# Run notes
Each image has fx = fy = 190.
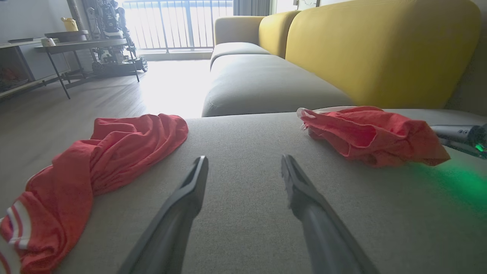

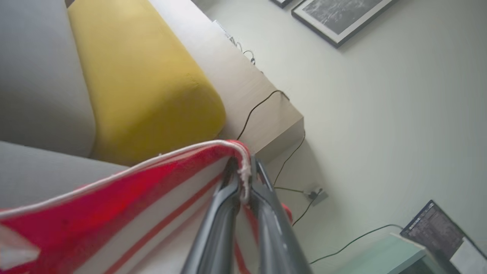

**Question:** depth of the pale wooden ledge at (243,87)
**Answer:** 0.87 m

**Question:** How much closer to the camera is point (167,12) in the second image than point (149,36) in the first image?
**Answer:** 2.21 m

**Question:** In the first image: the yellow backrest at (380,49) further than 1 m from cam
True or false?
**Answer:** false

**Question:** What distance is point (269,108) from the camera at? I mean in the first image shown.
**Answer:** 0.66 m

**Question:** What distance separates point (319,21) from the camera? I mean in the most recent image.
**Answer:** 1.14 m

